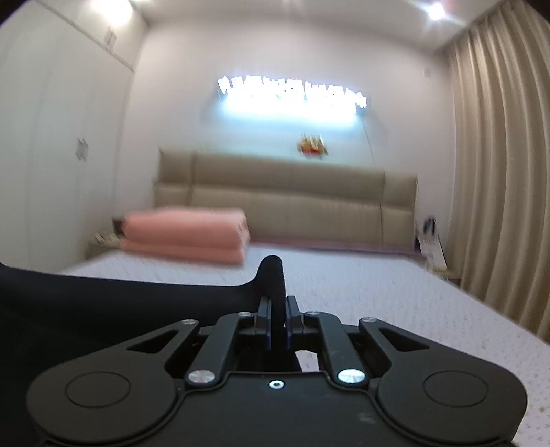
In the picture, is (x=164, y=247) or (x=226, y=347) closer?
(x=226, y=347)

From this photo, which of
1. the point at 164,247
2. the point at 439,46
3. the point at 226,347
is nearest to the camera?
the point at 226,347

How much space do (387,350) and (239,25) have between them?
247.3 cm

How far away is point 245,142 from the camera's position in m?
1.83

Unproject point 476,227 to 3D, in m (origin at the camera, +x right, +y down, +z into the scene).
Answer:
(1.394, -0.073, 1.404)

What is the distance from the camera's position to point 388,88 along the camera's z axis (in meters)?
1.78

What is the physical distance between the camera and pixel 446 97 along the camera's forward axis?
1763mm

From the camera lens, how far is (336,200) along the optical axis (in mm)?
1750

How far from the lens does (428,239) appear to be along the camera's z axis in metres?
1.92

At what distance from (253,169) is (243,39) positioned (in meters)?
1.21

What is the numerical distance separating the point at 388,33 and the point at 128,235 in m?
2.70

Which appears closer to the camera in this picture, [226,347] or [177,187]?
[226,347]

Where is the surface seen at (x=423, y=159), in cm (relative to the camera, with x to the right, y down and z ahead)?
(124.4, -67.8, 188.2)

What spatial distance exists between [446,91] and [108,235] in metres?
3.29

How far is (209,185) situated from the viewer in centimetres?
169.8

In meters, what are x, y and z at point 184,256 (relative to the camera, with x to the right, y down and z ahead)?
(-0.449, 0.086, 1.140)

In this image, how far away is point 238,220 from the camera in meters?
1.22

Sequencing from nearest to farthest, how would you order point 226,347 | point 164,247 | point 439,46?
point 226,347, point 164,247, point 439,46

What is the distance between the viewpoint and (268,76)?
173.0 centimetres

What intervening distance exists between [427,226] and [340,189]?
913mm

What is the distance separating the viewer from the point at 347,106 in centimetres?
179.8

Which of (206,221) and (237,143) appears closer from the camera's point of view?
(206,221)

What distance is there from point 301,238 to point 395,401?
5.483ft
